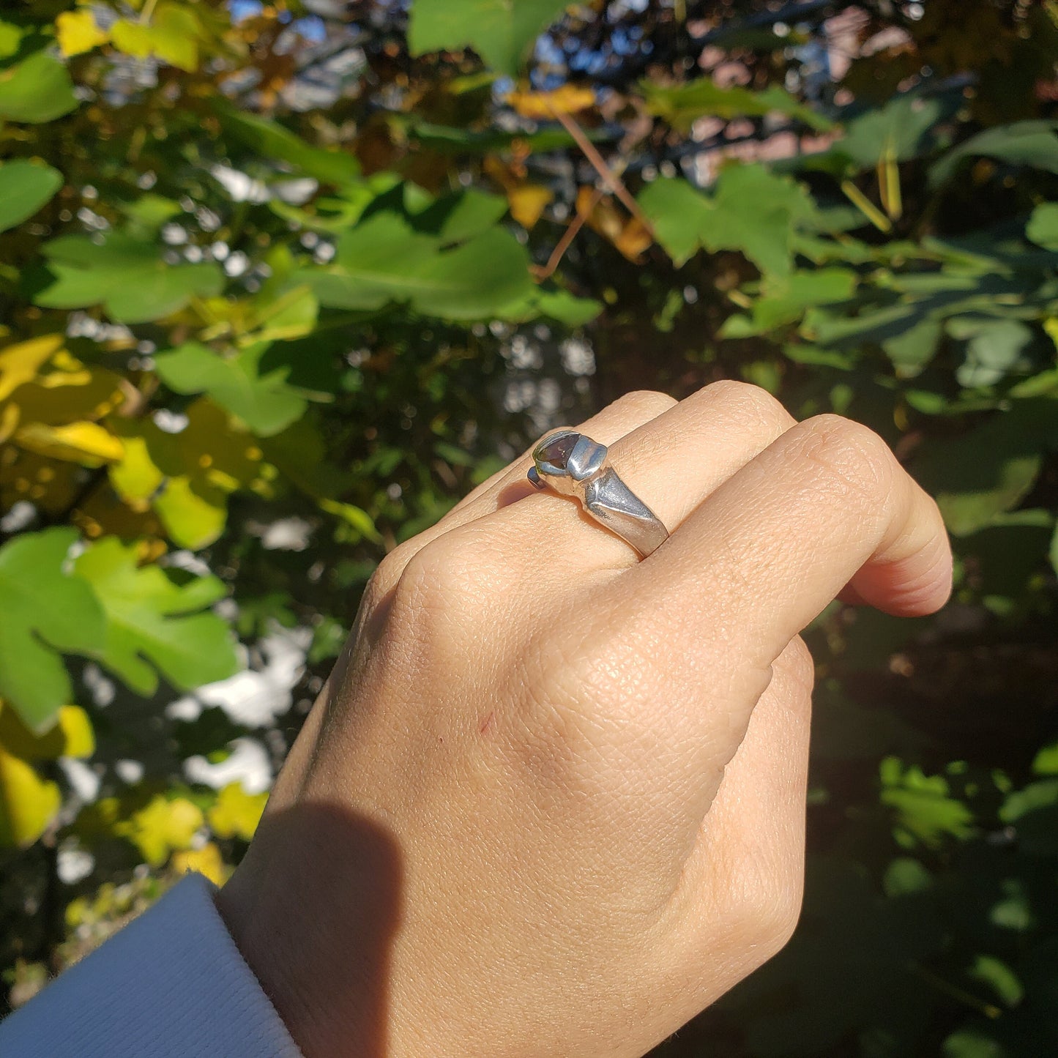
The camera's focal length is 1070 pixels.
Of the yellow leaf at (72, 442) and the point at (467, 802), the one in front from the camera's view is the point at (467, 802).
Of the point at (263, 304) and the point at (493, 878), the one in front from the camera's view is the point at (493, 878).
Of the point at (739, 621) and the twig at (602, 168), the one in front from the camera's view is the point at (739, 621).
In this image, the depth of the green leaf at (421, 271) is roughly 49.8 centimeters.
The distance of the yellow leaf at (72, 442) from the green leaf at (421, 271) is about 17.6 centimeters.
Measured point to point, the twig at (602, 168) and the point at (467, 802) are 36.8 centimeters apart.
